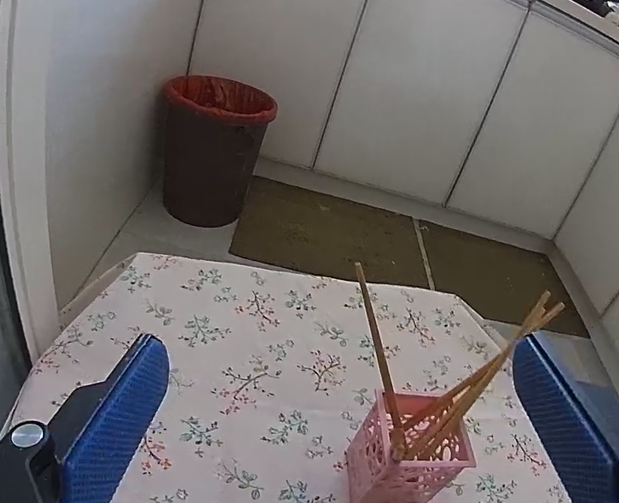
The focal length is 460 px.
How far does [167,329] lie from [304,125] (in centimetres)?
84.9

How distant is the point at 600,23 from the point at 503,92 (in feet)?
1.152

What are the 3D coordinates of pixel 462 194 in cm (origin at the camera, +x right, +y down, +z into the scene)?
(44.9, -16.4, 130.3)

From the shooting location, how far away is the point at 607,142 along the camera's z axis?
3.750 ft

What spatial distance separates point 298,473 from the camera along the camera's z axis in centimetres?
39.4

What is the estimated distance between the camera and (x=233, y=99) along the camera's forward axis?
1102 mm

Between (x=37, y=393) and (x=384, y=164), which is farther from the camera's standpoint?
(x=384, y=164)

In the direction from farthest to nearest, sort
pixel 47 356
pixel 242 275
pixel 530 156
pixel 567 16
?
1. pixel 530 156
2. pixel 567 16
3. pixel 242 275
4. pixel 47 356

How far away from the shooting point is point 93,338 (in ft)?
1.466

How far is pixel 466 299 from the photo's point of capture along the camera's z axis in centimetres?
113.4

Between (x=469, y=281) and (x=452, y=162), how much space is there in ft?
1.109

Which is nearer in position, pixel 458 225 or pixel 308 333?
pixel 308 333

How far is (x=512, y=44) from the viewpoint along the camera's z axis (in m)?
1.024

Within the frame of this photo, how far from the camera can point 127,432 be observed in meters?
0.096

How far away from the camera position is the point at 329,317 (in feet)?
1.842

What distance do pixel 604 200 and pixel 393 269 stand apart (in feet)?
2.140

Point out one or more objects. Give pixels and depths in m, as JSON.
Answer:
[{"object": "floral tablecloth", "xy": [224, 326], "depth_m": 0.513}]

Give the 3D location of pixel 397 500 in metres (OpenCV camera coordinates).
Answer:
(0.074, 0.224, 0.366)
